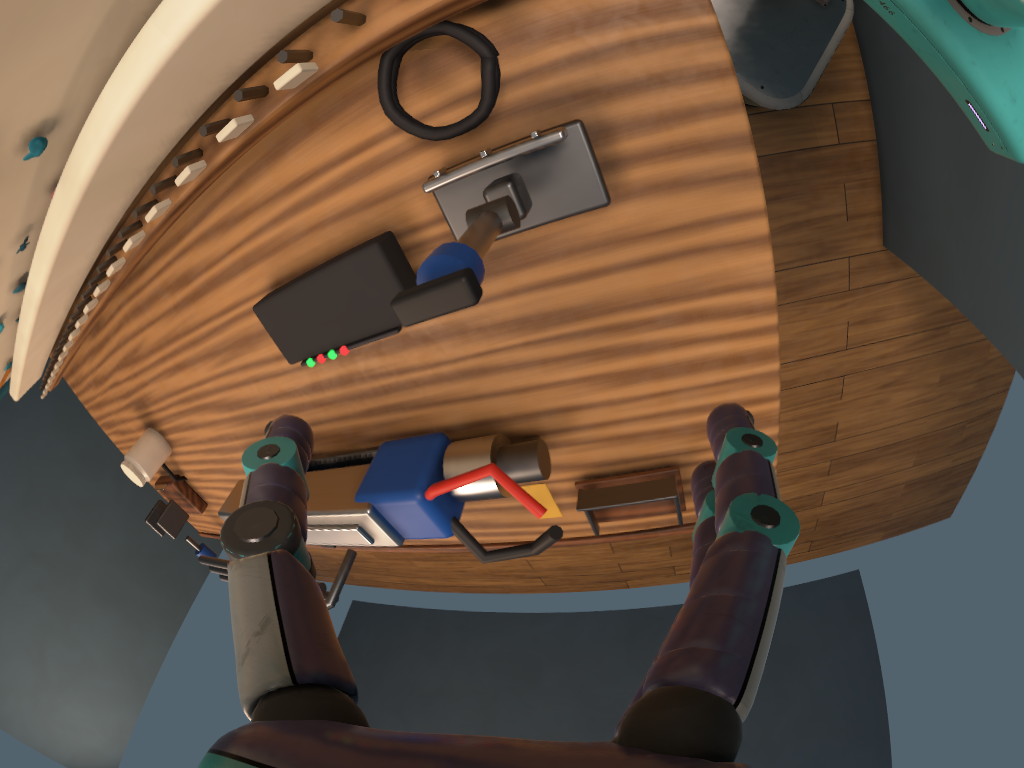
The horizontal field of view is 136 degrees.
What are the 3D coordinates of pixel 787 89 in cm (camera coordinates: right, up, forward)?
(63.9, 68.3, 69.0)

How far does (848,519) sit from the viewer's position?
189.3 cm

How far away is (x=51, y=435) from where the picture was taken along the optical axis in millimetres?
1607

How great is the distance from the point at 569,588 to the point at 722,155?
113.37 inches

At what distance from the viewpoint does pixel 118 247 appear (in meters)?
0.531

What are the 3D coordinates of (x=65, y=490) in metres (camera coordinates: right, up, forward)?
(-2.861, -0.682, 1.632)

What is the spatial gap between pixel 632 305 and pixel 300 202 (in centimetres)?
55.9

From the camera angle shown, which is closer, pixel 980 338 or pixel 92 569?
pixel 980 338

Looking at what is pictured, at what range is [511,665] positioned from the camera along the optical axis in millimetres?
2835

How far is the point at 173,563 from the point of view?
227.0 centimetres

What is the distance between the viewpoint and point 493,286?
0.652 m

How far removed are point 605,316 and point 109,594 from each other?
11.041ft

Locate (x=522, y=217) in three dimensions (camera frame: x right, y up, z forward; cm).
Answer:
(1.2, 18.6, 45.7)

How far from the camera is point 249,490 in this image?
8.3cm

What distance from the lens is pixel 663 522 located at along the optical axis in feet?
3.115

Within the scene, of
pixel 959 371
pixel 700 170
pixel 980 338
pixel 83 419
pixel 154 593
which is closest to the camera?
pixel 700 170

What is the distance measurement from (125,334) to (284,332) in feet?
2.495

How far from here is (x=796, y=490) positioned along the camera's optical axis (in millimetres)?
1810

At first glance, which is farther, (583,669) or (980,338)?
(583,669)

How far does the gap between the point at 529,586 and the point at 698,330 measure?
268.6cm

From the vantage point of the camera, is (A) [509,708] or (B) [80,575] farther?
(A) [509,708]

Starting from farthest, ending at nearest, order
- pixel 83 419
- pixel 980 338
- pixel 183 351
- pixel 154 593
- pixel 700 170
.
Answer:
pixel 154 593
pixel 83 419
pixel 980 338
pixel 183 351
pixel 700 170

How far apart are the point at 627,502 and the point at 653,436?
0.443 ft
